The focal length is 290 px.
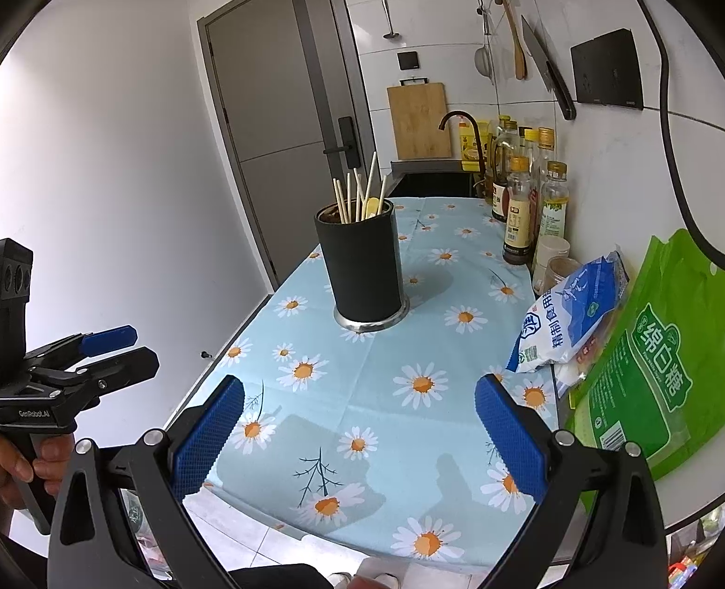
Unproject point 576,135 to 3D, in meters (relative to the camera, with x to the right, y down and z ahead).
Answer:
(0.331, -0.246, 0.298)

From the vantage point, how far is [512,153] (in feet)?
1.80

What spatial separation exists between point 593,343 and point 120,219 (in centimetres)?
161.4

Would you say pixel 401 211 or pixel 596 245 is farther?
pixel 401 211

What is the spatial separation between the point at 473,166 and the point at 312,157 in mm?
834

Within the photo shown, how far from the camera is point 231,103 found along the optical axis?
1286mm

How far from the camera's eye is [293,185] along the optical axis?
60.79 inches

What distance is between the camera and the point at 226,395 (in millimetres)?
94

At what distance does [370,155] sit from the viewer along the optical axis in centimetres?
130.8

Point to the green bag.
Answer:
(641,362)

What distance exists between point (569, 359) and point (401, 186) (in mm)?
965

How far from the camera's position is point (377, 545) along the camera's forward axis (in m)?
0.18

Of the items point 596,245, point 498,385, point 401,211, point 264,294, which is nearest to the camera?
point 498,385

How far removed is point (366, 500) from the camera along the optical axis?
0.22 metres

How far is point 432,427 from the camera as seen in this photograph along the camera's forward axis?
27.1cm

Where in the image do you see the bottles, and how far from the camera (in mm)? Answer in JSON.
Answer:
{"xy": [519, 214], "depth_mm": 433}

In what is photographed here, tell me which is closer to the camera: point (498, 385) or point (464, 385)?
point (498, 385)

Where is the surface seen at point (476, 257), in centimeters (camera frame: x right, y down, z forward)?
(22.2, -7.2, 52.7)

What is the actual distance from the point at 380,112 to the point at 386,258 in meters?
1.12
